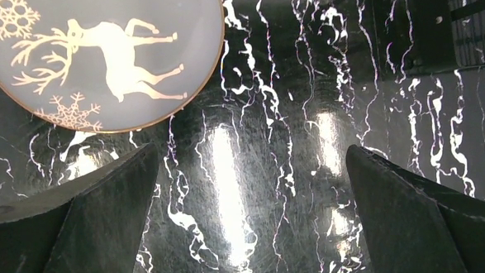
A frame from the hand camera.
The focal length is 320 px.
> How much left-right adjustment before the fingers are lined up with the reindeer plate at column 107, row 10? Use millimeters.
left by 143 millimetres
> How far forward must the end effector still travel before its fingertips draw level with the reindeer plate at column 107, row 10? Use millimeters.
~188 millimetres
